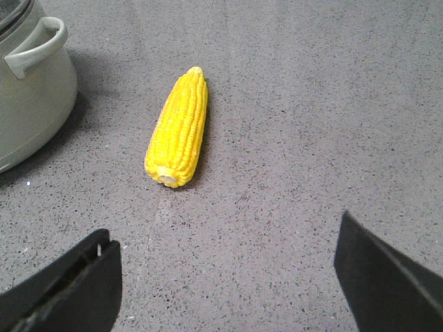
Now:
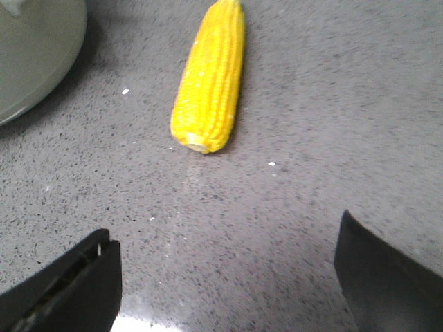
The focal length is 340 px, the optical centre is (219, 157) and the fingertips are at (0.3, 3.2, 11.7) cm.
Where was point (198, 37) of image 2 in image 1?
[169, 98]
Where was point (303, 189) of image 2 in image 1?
[260, 211]
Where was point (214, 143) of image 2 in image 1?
[181, 175]
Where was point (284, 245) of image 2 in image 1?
[245, 259]
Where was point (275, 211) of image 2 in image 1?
[237, 231]
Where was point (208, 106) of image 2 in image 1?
[176, 144]
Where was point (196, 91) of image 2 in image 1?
[166, 133]
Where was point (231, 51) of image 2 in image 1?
[196, 106]
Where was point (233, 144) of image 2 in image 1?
[199, 181]
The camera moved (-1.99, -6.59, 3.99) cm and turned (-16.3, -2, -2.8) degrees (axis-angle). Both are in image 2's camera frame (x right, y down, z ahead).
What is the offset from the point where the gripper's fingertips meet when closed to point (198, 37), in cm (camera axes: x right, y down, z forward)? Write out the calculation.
In image 1: (169, 98)
Lens distortion: small
With the camera's turn undone = (169, 98) rotated by (16.3, 2, 2.8) degrees = (183, -12)
Parallax in y = -12 - 37 = -49 px
Pixels from centre = -12 - 157 = -169 px
Depth = (focal length * move down - pixels from centre * move ahead) / parallax = (340 * (-6.59) - (-169) * 3.99) / (-49) = (-2240.6 - (-674.31)) / (-49) = -1566.29 / (-49) = 32.0 cm
Right of the camera = (x - centre x) * depth / focal length = (198 - 219) * 32.0 / 340 = -2.0 cm
Down from the camera = (y - centre y) * depth / focal length = (37 - 157) * 32.0 / 340 = -11.3 cm
Offset = (right, down, depth) - fingertips = (-2.0, -11.3, 32.0) - (0.3, 3.2, 11.7) = (-2.3, -14.5, 20.3) cm
Between the fingers? no
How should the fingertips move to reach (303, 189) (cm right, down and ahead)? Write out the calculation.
In image 1: (260, 211)
Lens distortion: small
With the camera's turn undone = (260, 211) rotated by (16.3, 2, 2.8) degrees = (272, 116)
Parallax in y = 116 - 189 = -73 px
Pixels from centre = 116 - 157 = -41 px
Depth = (focal length * move down - pixels from centre * move ahead) / parallax = (340 * (-6.59) - (-41) * 3.99) / (-73) = (-2240.6 - (-163.59)) / (-73) = -2077.01 / (-73) = 28.5 cm
Right of the camera = (x - centre x) * depth / focal length = (303 - 219) * 28.5 / 340 = 7.0 cm
Down from the camera = (y - centre y) * depth / focal length = (189 - 157) * 28.5 / 340 = 2.7 cm
Offset = (right, down, depth) - fingertips = (7.0, 2.7, 28.5) - (0.3, 3.2, 11.7) = (6.7, -0.5, 16.8) cm
Between the fingers? no
